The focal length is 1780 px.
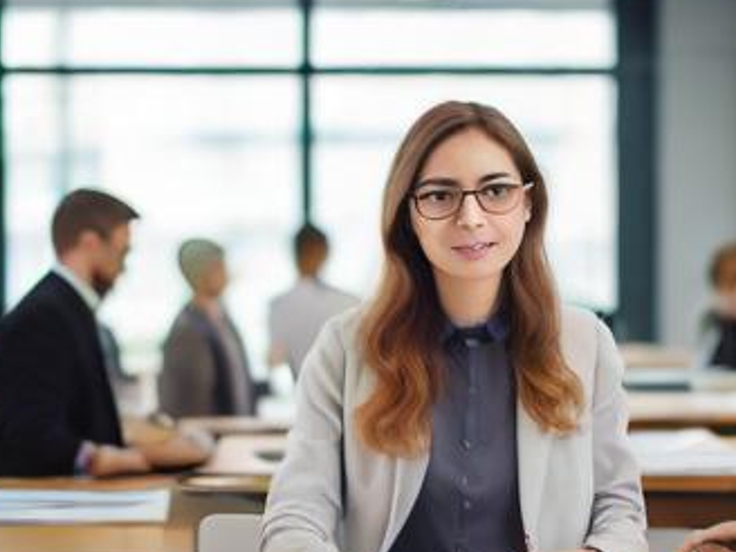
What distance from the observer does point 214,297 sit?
23.4 ft

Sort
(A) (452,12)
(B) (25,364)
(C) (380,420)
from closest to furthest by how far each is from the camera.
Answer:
1. (C) (380,420)
2. (B) (25,364)
3. (A) (452,12)

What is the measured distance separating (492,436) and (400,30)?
8.78m

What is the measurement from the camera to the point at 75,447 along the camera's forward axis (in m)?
4.36

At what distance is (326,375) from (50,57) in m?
8.88

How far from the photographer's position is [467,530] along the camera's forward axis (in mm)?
2851

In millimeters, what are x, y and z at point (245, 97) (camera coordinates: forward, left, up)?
(11442, 777, 1136)

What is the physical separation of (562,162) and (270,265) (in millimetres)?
2012

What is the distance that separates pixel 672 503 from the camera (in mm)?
4180

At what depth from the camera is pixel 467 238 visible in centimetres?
281

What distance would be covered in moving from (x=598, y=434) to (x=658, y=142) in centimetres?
879

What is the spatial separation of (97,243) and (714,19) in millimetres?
7411

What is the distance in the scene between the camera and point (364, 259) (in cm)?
1147

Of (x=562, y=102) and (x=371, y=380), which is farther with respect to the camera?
(x=562, y=102)

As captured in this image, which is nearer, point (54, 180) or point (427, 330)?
point (427, 330)

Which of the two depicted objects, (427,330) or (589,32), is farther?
(589,32)

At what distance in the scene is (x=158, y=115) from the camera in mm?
11472

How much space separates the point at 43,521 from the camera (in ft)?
11.9

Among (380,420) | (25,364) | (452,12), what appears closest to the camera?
(380,420)

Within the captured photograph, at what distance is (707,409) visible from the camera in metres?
6.10

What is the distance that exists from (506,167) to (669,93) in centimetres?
880

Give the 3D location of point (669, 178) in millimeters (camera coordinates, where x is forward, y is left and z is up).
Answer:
(11467, -1953, 633)

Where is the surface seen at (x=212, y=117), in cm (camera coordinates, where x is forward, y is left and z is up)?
(1146, 99, 101)
